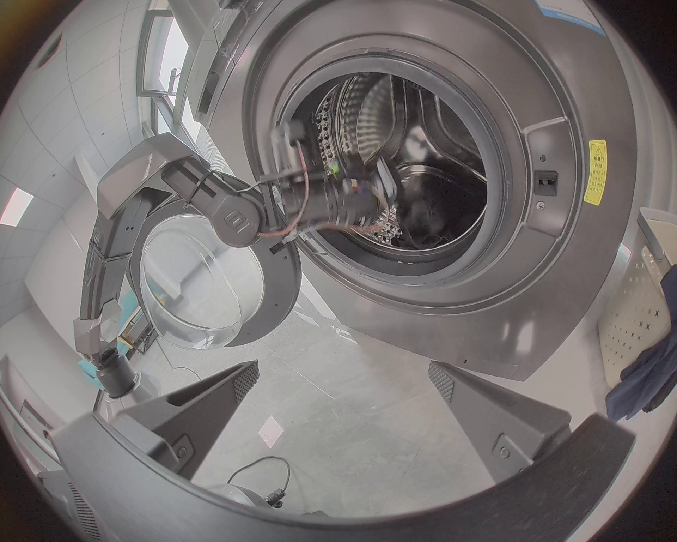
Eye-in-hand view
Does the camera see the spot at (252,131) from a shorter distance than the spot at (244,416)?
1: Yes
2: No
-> 1: Yes
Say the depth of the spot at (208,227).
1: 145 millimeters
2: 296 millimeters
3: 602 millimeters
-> 2: 296 millimeters
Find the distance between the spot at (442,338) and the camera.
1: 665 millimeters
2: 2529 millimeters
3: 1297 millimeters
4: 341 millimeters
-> 4: 341 millimeters
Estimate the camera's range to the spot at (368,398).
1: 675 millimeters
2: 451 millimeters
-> 2: 451 millimeters
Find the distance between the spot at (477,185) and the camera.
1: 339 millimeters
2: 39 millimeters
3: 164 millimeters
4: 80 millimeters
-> 1: 339 millimeters
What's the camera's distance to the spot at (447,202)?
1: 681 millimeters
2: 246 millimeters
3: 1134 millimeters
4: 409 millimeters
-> 4: 409 millimeters
